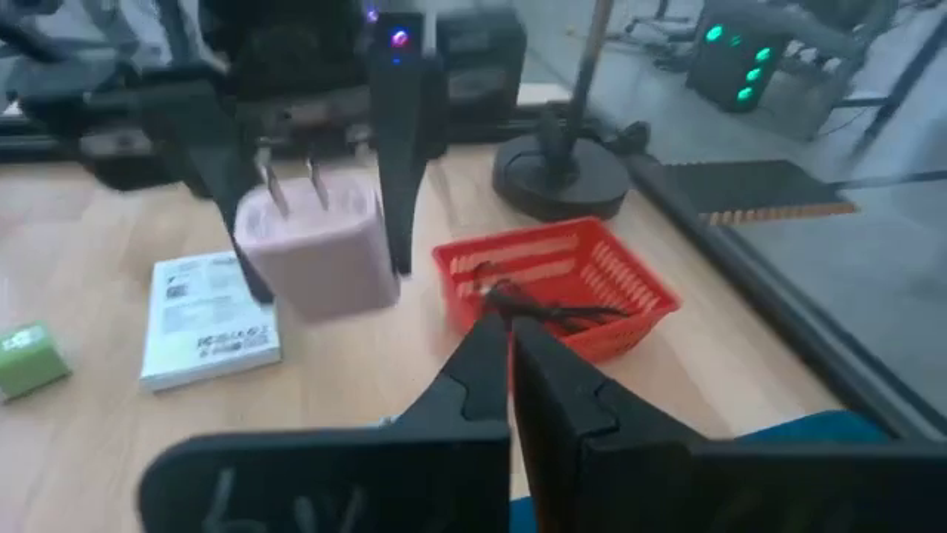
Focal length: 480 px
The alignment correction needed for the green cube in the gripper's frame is 28 centimeters to the left and 11 centimeters down.
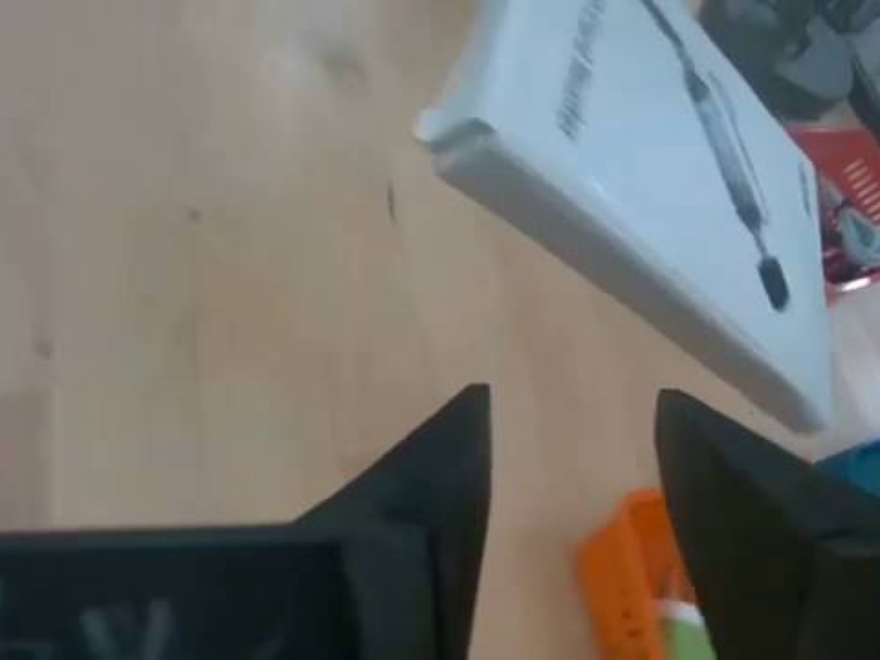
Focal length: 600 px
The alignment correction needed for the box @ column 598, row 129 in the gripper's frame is 0 centimeters to the right and 5 centimeters up.
